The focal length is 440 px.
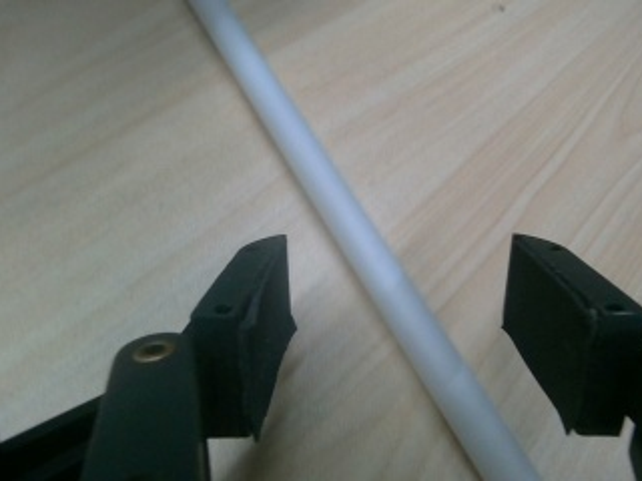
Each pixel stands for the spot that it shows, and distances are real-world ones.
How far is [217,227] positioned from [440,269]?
69 millimetres

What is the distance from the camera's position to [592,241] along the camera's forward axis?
144mm

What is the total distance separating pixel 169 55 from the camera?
16.3 centimetres

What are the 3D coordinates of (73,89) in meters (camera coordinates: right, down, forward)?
(-0.082, -0.051, 0.152)

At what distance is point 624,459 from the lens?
106 millimetres

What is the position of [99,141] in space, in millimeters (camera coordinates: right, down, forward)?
(-70, -31, 144)

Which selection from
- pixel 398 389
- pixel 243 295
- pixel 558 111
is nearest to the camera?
pixel 243 295

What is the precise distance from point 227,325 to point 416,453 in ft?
0.230

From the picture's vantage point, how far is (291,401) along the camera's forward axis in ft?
0.372

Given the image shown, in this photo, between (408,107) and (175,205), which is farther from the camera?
(408,107)

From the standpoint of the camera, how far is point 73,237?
0.129m

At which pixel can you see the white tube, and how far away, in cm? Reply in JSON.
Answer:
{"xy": [374, 261], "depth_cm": 13.1}

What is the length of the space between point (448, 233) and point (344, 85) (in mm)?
70

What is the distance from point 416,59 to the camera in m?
0.176

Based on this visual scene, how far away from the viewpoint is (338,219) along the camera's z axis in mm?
138

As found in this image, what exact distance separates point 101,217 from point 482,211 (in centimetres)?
12.0

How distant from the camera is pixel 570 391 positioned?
73mm

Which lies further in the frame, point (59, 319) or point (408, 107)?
point (408, 107)
